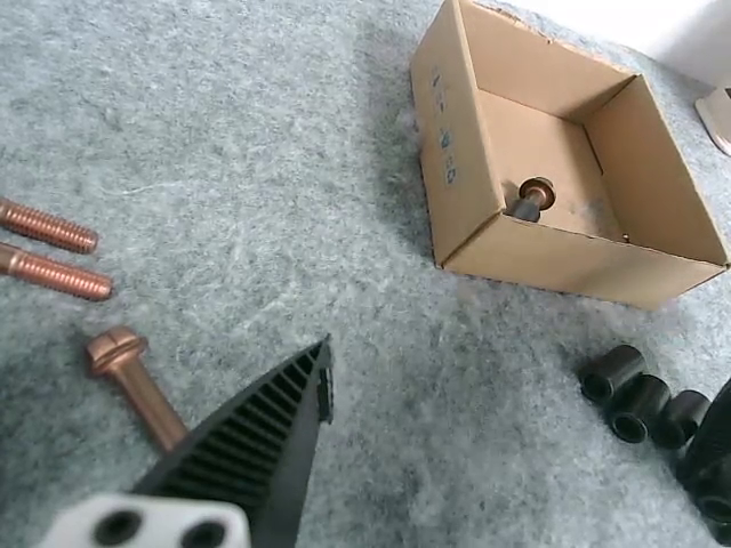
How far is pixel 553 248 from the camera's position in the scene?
24.1cm

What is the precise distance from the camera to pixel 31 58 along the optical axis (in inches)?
8.57

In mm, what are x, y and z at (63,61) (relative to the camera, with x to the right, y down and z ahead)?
(-131, -92, 224)

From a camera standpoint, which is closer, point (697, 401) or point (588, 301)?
point (697, 401)

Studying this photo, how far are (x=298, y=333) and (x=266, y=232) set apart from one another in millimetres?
48

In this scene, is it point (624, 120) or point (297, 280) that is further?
point (624, 120)

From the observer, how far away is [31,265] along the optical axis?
16.7 cm

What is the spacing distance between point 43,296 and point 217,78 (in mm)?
139

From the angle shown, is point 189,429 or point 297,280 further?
point 297,280

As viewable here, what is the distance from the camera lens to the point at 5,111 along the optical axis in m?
0.20

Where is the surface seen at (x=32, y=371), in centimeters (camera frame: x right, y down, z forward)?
(-10.3, 3.0, 16.0)

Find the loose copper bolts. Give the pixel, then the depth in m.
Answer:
(129,378), 0.161 m

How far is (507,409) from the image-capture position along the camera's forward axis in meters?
0.23

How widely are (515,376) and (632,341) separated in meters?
0.09

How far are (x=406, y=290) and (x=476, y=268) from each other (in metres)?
0.04

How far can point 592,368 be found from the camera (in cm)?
25.5

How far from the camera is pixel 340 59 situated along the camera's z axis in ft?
1.01

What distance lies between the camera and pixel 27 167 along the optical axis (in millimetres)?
192

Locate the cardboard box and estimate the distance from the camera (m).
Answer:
(457,147), 0.254 m
